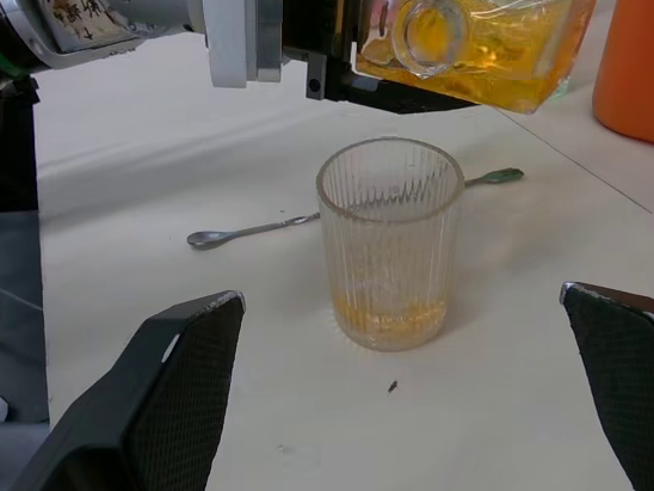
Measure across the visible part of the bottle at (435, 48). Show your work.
True size ≈ 9.0 cm
Endpoints: (358, 48), (578, 48)
Size in the image = 578 - 358 = 220 px
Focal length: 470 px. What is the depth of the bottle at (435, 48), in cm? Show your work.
Depth = focal length × true size / size in the image = 470 × 9.0 / 220 = 19.2 cm
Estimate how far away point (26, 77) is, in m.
0.294
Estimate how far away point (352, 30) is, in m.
0.199
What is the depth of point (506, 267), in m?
0.302
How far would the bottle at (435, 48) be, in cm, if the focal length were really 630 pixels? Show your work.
Depth = focal length × true size / size in the image = 630 × 9.0 / 220 = 25.8 cm
